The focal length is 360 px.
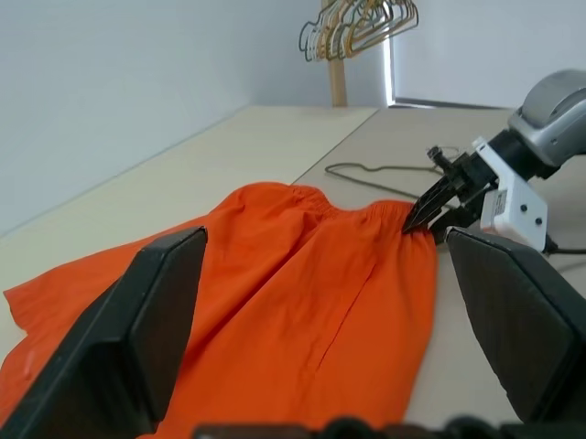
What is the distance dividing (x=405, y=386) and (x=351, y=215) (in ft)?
0.605

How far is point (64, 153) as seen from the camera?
64.0cm

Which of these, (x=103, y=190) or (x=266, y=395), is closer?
(x=266, y=395)

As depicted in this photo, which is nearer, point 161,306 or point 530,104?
point 161,306

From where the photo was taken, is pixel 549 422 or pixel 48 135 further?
pixel 48 135

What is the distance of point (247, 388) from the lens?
26.2 centimetres

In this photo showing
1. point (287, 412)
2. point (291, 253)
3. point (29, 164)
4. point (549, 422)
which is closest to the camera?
point (549, 422)

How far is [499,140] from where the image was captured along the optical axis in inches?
12.19

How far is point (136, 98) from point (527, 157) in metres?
0.695

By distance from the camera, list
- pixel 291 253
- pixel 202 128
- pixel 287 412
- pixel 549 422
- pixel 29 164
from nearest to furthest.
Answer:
pixel 549 422 → pixel 287 412 → pixel 291 253 → pixel 29 164 → pixel 202 128

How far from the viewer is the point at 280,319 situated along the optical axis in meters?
0.305

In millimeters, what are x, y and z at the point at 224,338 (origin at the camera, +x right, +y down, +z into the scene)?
(-54, 98, 293)

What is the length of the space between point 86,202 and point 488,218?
0.656 metres

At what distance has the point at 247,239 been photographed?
40.8 centimetres

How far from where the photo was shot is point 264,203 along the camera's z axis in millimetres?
451

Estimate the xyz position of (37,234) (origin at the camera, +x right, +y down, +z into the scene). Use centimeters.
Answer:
(-41.9, 2.6, 59.2)

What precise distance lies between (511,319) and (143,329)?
73mm

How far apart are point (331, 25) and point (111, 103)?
471mm

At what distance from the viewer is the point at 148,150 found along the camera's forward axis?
77.2 cm

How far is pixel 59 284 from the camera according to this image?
1.340ft

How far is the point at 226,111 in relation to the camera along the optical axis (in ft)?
3.030

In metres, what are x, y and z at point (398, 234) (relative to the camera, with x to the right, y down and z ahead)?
(0.107, 0.015, 0.360)

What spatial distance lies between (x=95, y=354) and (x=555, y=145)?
340 millimetres
